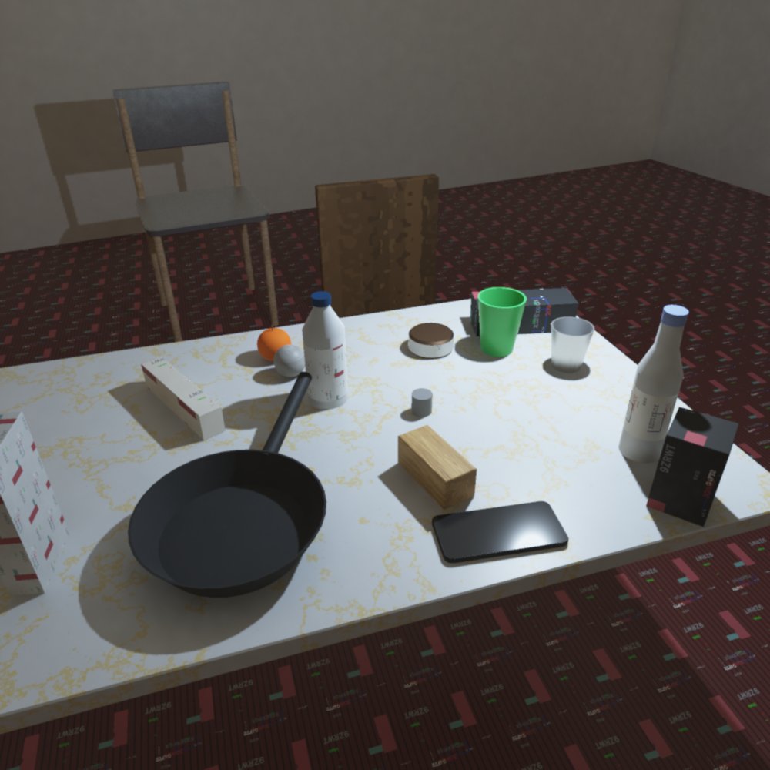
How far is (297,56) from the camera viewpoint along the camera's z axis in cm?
340.8

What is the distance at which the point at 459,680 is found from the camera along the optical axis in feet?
4.270

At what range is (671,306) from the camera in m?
0.843

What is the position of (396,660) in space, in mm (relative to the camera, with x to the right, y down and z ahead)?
(25, 573, 1340)

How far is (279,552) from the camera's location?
0.793m

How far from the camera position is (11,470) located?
0.690 metres

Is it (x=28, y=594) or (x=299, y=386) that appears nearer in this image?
(x=28, y=594)

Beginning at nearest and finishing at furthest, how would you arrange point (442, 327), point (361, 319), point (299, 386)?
point (299, 386)
point (442, 327)
point (361, 319)

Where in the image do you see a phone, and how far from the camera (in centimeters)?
(498,531), 81.3 centimeters

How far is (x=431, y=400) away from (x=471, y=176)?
11.460 ft

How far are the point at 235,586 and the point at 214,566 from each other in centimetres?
8.4

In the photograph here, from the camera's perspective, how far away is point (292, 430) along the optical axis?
1009mm

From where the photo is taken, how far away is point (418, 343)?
117.5 centimetres

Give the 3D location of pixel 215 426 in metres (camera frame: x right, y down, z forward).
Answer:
(-0.260, 0.065, 0.993)

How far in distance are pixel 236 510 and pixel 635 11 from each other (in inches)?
176.50

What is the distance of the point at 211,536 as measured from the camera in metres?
0.817

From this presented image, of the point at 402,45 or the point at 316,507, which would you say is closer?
the point at 316,507

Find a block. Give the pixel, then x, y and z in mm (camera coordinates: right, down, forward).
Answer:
(436, 467), at (69, 109, 854)

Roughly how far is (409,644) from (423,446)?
67.0cm
